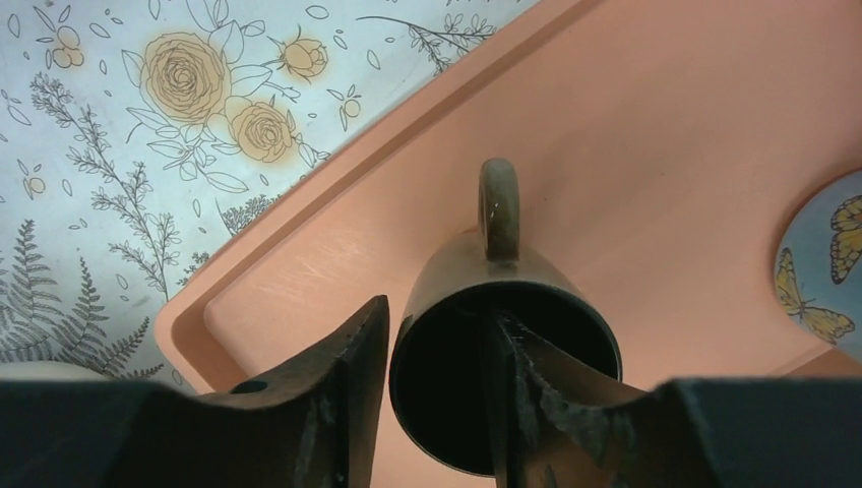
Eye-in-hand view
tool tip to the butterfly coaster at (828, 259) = 16.2 centimeters
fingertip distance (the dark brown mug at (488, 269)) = 2.7 centimeters
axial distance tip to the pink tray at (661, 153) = 7.6 centimeters
